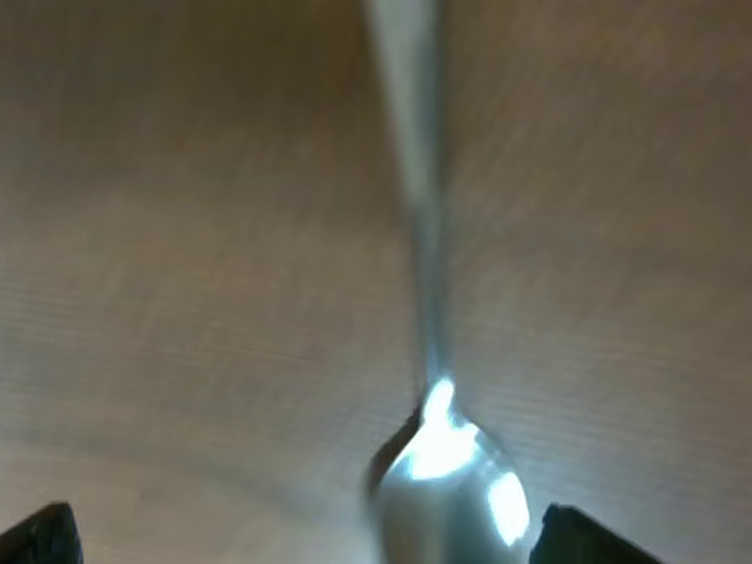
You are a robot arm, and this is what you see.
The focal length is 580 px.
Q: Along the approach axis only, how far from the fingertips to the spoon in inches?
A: 2.4
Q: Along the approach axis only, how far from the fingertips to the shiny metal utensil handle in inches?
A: 3.5
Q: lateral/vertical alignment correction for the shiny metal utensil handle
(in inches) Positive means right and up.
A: [1.0, 2.7]
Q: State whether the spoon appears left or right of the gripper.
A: right
